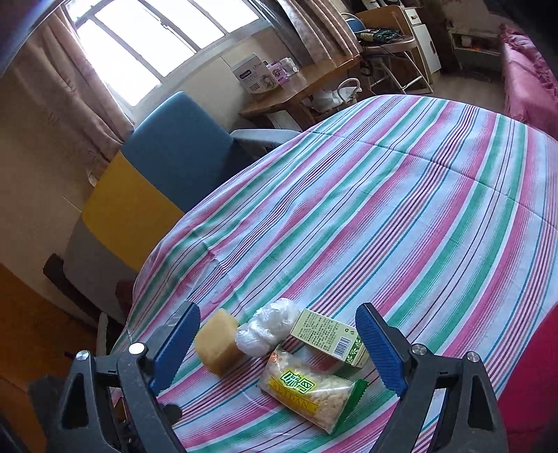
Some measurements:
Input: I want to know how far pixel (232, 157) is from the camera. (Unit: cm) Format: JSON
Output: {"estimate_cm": 84.3}
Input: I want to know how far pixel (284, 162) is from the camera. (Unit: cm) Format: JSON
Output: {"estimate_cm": 42.1}
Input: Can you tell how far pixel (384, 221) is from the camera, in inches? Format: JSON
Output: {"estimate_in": 9.0}
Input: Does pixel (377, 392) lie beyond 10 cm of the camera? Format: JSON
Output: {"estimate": true}
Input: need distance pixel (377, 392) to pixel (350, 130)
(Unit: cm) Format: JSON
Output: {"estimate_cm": 42.4}
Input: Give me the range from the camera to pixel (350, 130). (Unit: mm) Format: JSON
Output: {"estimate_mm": 366}
